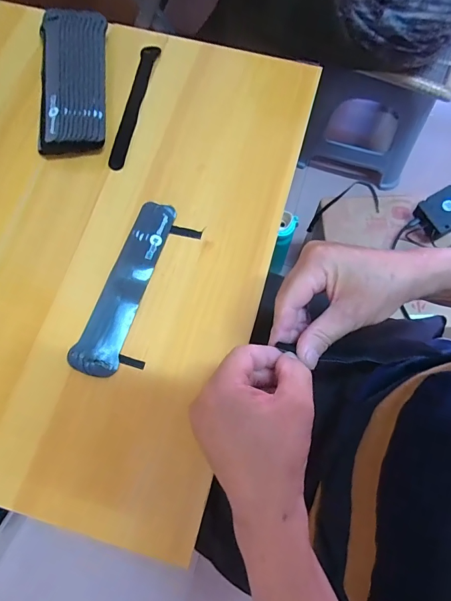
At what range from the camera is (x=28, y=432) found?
1.139 ft

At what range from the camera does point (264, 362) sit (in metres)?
0.29

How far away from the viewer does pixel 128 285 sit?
0.40m

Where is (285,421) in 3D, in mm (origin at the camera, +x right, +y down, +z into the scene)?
(39, 80, 243)

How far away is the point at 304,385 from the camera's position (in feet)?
0.87

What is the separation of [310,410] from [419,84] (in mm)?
778

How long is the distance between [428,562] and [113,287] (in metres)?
0.35

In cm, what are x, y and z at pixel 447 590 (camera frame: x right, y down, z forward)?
(13.8, 18.1, 22.5)

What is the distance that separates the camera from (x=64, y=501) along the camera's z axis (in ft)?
1.08

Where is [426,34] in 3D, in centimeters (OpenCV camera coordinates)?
(33.6, -44.5, 64.0)

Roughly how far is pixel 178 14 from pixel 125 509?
62.62 inches

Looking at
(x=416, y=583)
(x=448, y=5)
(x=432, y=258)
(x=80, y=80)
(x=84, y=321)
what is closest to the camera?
(x=416, y=583)

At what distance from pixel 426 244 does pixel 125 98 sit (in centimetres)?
58.3

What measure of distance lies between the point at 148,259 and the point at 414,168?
117.4cm

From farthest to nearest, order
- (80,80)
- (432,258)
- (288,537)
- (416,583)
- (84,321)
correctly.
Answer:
(80,80)
(84,321)
(432,258)
(416,583)
(288,537)

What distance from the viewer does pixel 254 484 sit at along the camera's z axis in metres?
0.23

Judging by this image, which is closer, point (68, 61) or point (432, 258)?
point (432, 258)

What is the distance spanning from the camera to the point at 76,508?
1.078 ft

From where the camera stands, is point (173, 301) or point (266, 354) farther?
point (173, 301)

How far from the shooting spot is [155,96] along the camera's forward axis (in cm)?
49.4

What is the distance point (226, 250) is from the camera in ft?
1.39

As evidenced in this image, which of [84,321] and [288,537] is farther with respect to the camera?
[84,321]

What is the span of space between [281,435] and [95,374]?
0.21m
